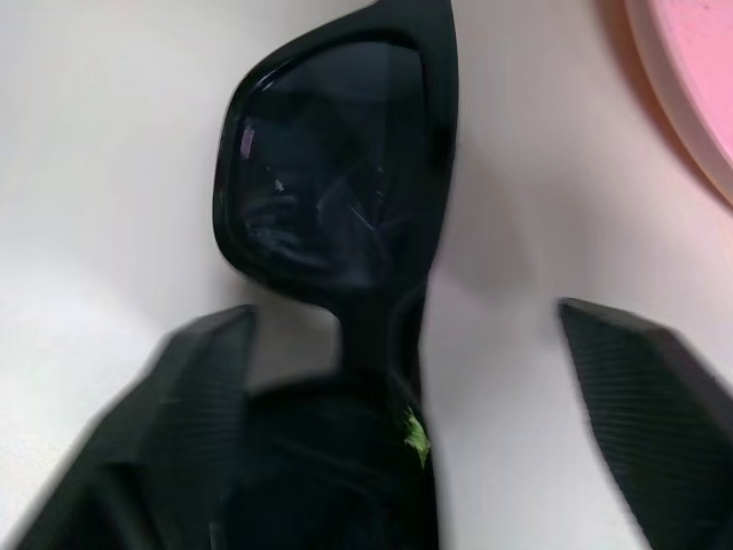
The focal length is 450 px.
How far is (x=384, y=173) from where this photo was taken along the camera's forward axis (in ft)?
0.33

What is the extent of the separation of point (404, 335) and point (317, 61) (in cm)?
6.4

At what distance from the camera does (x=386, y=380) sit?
0.09 meters

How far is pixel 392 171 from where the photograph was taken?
3.95 inches

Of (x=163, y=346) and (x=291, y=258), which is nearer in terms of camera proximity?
(x=163, y=346)

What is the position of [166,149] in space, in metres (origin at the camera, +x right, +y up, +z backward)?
(-0.048, 0.031, -0.111)

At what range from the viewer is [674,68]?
0.357ft

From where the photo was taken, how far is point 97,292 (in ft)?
0.35

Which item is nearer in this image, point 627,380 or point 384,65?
point 627,380

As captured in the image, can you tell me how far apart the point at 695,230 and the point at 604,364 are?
0.07m

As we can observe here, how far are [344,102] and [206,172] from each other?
1.52 inches

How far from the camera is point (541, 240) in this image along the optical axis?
0.12m

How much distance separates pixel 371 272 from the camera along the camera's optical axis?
9.8 centimetres

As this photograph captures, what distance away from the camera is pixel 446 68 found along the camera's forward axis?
0.325 ft

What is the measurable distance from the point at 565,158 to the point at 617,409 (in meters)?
0.07

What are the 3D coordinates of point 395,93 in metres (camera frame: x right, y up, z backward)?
(0.007, 0.039, -0.097)

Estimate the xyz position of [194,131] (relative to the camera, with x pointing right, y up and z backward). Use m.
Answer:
(-0.042, 0.036, -0.112)

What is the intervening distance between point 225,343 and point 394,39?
73 millimetres

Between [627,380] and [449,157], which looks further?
[449,157]

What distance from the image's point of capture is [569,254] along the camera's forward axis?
0.12m

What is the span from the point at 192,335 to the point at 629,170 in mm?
116
